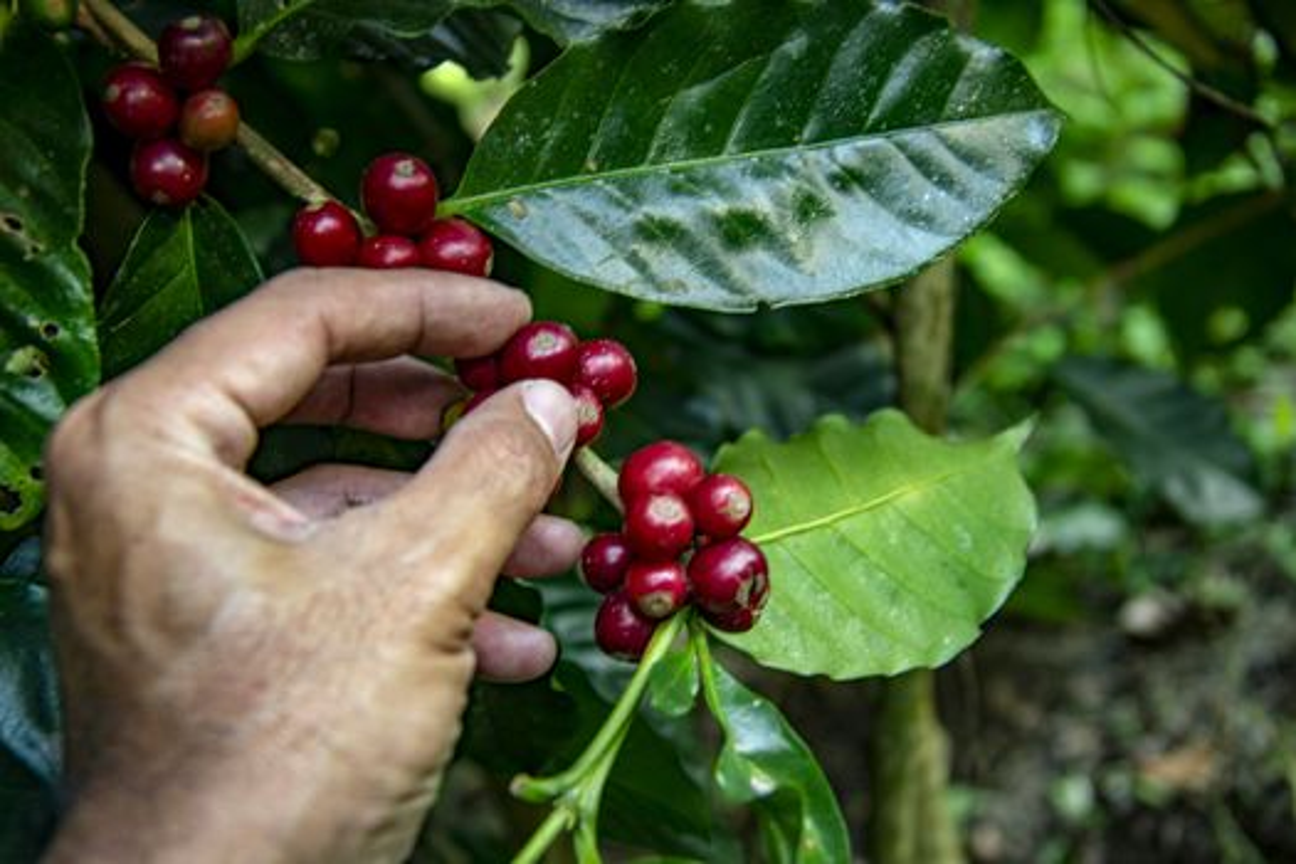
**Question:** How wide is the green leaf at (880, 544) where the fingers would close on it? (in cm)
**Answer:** 5.1

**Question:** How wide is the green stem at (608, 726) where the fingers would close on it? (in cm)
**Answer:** 0.4

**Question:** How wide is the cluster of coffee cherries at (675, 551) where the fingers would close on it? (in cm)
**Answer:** 3.5

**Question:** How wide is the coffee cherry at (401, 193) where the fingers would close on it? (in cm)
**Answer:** 1.3

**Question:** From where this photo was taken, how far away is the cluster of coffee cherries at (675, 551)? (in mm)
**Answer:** 392

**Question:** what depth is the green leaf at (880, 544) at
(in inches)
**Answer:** 17.8

